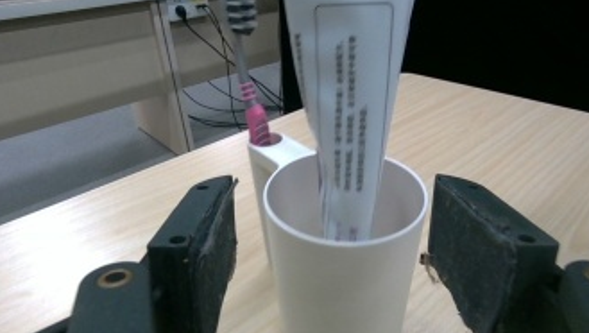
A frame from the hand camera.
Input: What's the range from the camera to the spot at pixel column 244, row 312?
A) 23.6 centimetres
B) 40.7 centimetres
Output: A
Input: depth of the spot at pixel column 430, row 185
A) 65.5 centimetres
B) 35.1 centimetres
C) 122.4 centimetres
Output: B
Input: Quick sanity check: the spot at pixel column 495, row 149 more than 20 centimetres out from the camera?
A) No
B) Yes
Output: B
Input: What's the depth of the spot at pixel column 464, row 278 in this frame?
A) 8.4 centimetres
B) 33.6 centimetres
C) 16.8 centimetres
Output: A
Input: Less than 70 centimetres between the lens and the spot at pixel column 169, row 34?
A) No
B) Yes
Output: A
